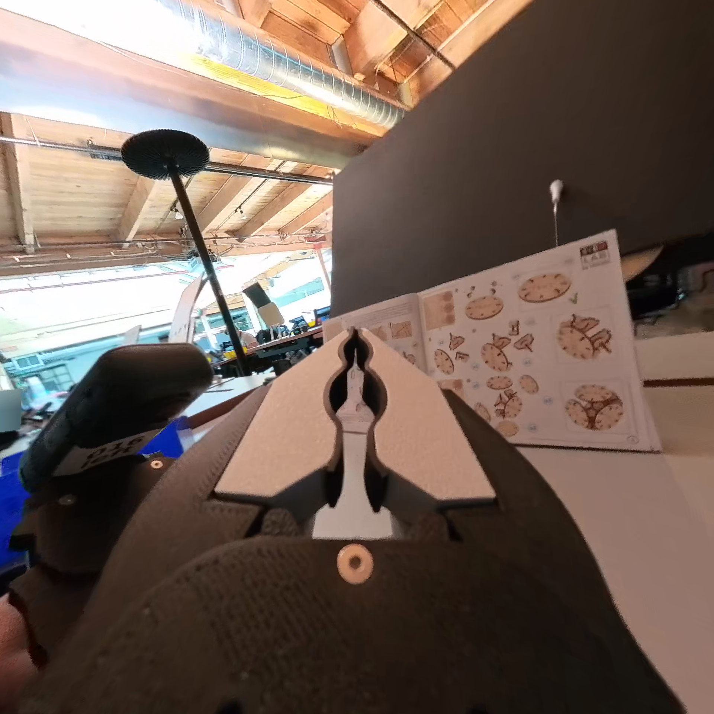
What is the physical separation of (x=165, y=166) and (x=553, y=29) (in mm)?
1871

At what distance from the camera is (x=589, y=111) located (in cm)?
26.5

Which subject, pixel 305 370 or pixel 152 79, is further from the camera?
pixel 152 79

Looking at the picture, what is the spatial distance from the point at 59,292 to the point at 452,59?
6.540 m

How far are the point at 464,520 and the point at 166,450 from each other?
480 mm

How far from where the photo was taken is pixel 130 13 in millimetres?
1565

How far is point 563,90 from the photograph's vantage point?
280mm

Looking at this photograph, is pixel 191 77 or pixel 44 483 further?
pixel 191 77

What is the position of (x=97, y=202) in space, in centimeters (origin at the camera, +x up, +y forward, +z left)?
(210.0, 408.0, 353.8)

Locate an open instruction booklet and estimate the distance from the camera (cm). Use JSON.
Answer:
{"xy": [541, 347], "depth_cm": 26.6}

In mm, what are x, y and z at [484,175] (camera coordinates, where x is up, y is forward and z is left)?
(200, 330, -141)

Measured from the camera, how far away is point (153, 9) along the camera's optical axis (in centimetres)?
158.7

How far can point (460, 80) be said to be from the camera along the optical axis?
36.0 cm

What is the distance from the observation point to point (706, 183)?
0.213m

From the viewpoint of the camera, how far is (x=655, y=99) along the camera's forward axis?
23.5cm

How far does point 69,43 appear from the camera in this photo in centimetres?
177.5

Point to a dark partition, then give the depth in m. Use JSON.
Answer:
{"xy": [502, 154], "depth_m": 0.317}

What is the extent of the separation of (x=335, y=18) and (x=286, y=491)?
4220 millimetres

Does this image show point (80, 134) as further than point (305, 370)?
Yes
